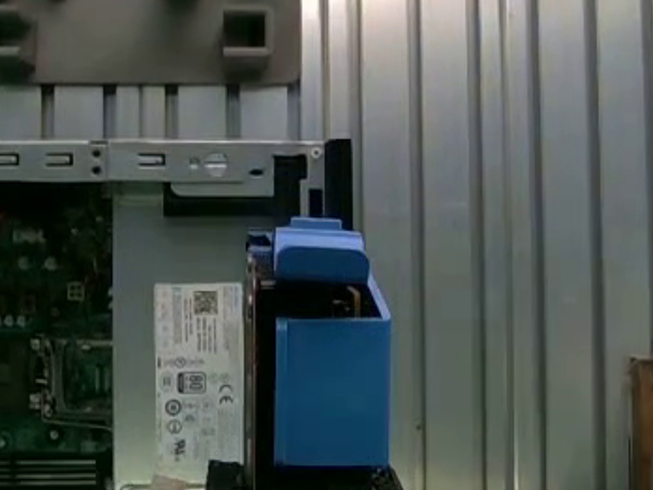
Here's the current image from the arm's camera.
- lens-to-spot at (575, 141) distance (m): 0.500
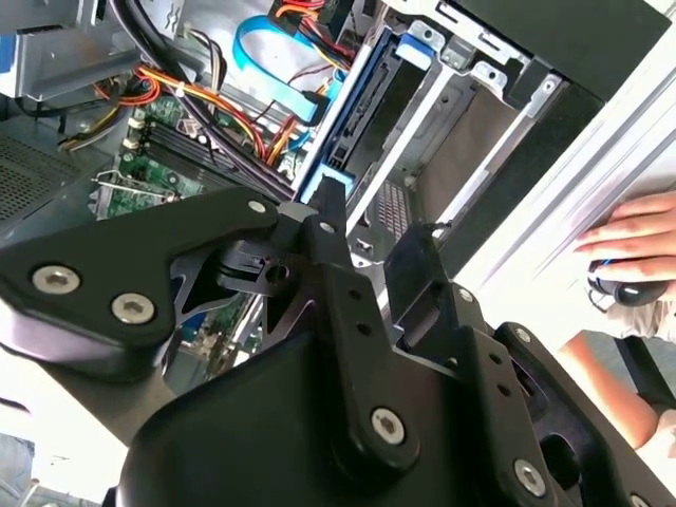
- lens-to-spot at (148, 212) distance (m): 0.088
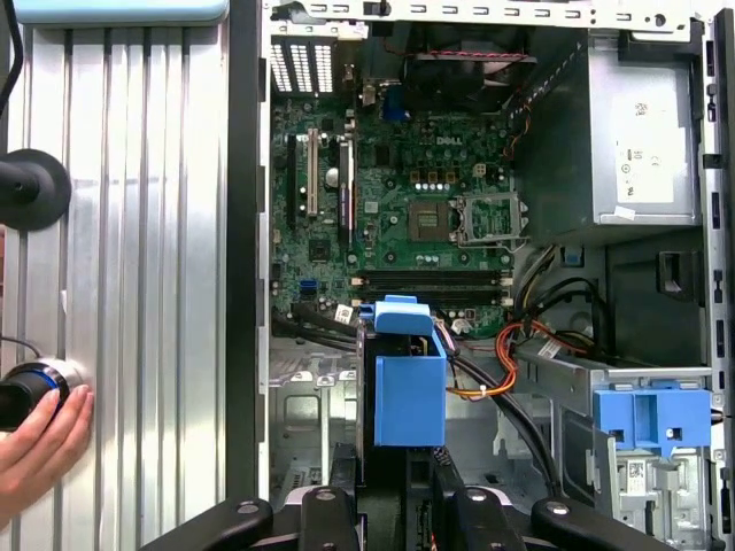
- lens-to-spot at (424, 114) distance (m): 0.468
